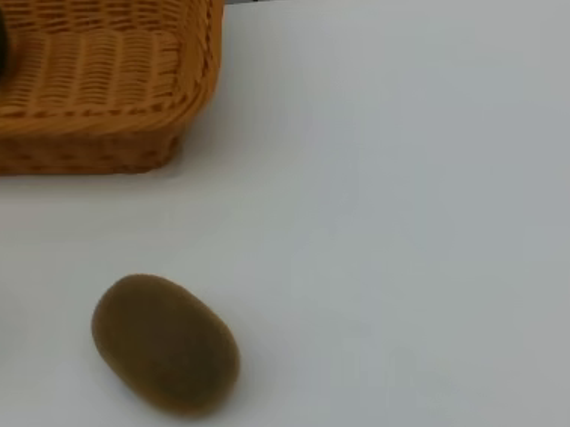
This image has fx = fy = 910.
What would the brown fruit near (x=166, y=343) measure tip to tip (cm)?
It measures roughly 8.2 cm.

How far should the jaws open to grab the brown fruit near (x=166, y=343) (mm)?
I'd say 53 mm.

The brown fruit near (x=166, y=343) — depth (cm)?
42.6 cm, roughly.

